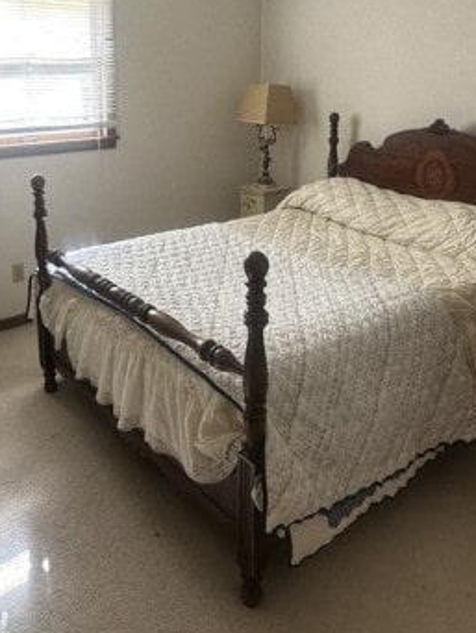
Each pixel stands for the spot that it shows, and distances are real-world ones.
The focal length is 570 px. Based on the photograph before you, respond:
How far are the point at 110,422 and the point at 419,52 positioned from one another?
260 cm

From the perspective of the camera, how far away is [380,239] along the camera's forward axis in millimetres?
3008

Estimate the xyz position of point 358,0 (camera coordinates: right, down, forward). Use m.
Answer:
(0.75, -1.97, 3.33)

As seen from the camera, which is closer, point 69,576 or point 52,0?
point 69,576

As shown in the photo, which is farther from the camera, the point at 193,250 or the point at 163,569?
the point at 193,250

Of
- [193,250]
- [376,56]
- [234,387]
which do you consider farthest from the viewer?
[376,56]

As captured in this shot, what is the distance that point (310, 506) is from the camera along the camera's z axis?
1.86 metres

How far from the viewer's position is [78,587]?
190cm

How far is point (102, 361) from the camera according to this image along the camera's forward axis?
2222mm

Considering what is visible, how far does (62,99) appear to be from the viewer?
314cm

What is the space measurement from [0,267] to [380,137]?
2.46 metres

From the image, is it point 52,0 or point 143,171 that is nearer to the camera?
point 52,0

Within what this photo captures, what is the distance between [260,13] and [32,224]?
7.43ft

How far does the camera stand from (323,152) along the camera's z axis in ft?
12.7

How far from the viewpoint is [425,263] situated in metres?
2.67

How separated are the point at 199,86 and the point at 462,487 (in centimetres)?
280

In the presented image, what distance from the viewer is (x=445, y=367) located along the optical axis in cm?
225

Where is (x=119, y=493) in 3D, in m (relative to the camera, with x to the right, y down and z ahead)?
(-0.47, 0.63, 2.28)

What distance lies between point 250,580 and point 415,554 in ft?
1.96

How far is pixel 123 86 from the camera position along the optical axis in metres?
3.38

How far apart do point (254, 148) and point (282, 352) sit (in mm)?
2837

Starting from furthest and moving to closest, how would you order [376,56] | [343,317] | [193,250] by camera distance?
1. [376,56]
2. [193,250]
3. [343,317]

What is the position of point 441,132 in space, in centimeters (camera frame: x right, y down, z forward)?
(109, -104, 314)
